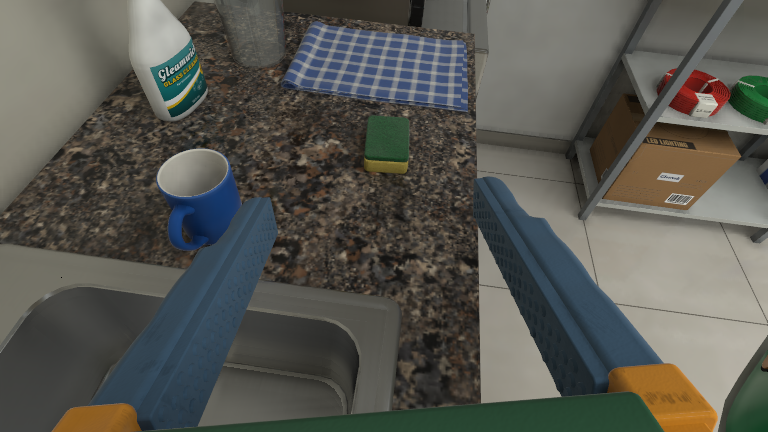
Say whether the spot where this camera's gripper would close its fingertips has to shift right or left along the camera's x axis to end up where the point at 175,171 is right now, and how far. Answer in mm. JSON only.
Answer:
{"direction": "left", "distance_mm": 245}

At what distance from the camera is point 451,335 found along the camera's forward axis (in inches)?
18.28

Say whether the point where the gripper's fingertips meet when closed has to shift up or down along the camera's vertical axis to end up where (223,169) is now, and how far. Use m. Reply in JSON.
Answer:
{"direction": "up", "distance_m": 0.053}

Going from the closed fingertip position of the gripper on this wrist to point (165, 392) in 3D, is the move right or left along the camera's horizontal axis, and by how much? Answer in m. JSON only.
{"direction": "left", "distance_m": 0.039}

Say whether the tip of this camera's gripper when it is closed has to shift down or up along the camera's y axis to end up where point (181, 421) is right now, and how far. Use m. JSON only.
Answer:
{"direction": "down", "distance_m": 0.046}

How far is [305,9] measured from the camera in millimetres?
958

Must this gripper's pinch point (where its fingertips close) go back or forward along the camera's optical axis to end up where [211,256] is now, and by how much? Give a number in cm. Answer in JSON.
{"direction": "back", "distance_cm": 4.3}

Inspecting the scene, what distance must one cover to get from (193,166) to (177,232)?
4.01 inches

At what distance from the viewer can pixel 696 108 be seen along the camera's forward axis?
4.270ft

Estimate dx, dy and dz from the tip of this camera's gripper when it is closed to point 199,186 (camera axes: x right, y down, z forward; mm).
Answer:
(-234, -34, 363)

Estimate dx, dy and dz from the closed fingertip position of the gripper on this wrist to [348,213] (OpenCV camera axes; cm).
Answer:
(-4.4, 0.1, 39.6)

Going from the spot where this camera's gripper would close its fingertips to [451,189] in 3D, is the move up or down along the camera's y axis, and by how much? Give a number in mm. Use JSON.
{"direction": "up", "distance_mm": 35}

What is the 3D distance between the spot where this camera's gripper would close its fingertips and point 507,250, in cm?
6.3

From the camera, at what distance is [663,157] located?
146.8 cm

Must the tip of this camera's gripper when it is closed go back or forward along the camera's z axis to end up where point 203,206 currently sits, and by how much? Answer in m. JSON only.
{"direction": "forward", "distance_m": 0.292}

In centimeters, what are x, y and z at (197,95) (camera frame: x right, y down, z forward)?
(-30.5, -19.7, 67.3)

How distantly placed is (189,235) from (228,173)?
105 millimetres

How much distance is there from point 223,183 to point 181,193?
90 millimetres

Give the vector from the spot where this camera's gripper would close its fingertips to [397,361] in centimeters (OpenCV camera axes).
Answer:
(1.9, 16.1, 27.5)

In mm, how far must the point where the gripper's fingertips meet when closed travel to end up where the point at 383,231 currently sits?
382
